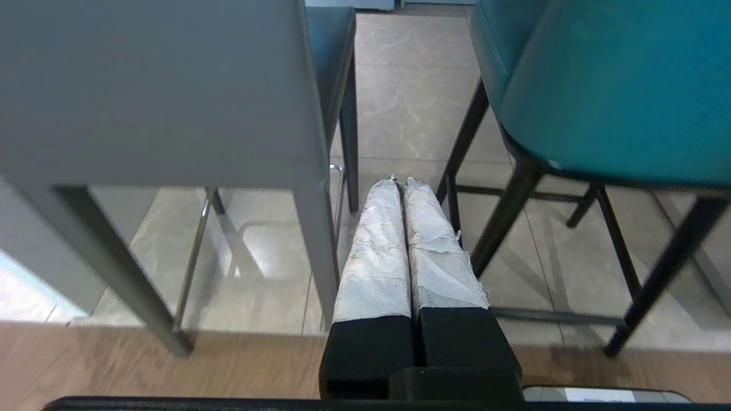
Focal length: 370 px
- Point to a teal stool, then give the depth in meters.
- column 616, row 91, 0.338 m
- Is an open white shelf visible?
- no
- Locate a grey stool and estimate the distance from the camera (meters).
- column 159, row 91, 0.331 m
